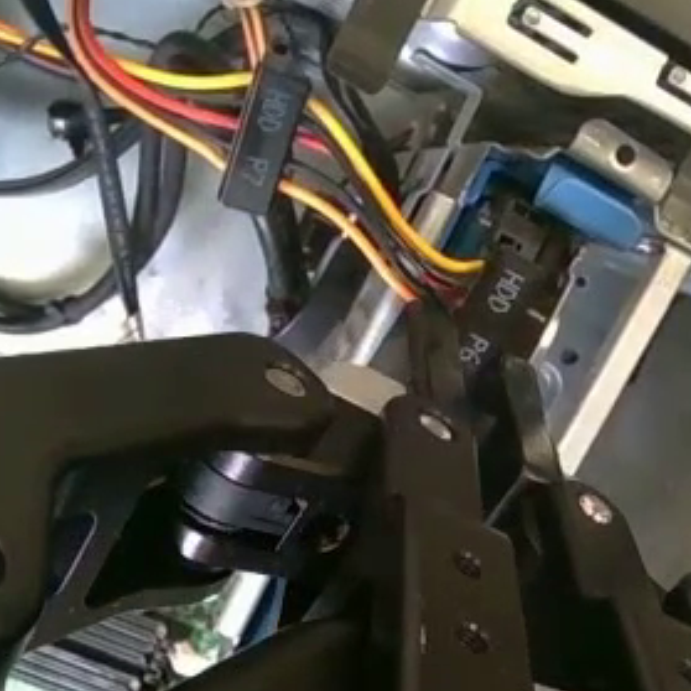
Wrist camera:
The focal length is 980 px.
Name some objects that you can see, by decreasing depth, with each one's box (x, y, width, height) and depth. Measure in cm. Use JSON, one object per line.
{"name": "black cable", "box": [250, 196, 60, 138], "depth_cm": 20.5}
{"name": "black cable", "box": [292, 163, 166, 129], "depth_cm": 16.3}

